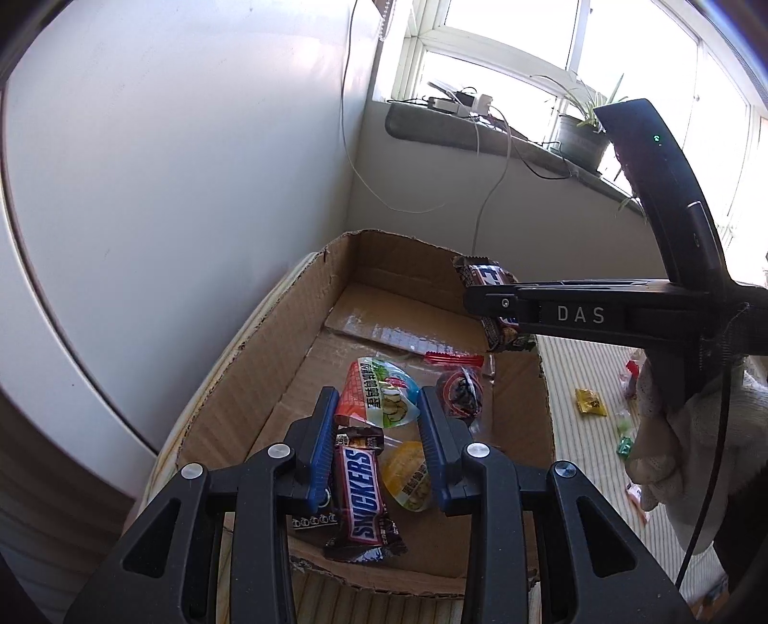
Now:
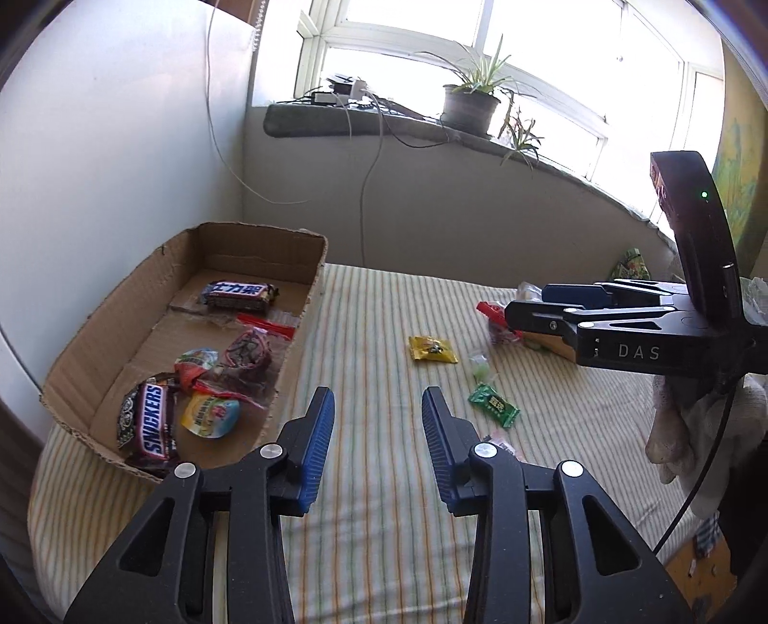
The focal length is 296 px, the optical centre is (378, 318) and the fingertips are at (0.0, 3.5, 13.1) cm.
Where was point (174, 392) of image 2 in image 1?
[378, 456]
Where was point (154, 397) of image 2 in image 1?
[362, 467]
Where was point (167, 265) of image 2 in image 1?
[326, 275]
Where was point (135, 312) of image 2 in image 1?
[293, 335]
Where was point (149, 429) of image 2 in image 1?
[362, 513]
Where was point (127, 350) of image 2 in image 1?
[280, 385]
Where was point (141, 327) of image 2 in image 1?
[297, 354]
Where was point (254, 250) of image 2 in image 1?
[423, 272]
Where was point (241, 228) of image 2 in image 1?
[409, 242]
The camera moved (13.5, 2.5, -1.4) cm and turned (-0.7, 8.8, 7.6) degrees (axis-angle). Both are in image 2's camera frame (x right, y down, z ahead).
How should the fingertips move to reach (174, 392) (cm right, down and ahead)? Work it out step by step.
In image 1: (378, 456)
Lens distortion: too large to triangulate
Estimated depth ≈ 17.7 cm
Right of the camera ≈ -15.1 cm
Down from the camera ≈ 5.5 cm
From the fingertips = (right, down, depth) − fingertips = (-15.1, 5.5, 17.7) − (0.0, 3.5, 13.1) = (-15.1, 2.0, 4.6) cm
Would closing now pinch that exact spot? no
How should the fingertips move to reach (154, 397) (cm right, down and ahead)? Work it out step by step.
In image 1: (362, 467)
Lens distortion: too large to triangulate
Estimated depth ≈ 15.8 cm
Right of the camera ≈ -15.7 cm
Down from the camera ≈ 5.5 cm
From the fingertips = (right, down, depth) − fingertips = (-15.7, 5.5, 15.8) − (0.0, 3.5, 13.1) = (-15.7, 2.0, 2.7) cm
Would closing now pinch that exact spot? no
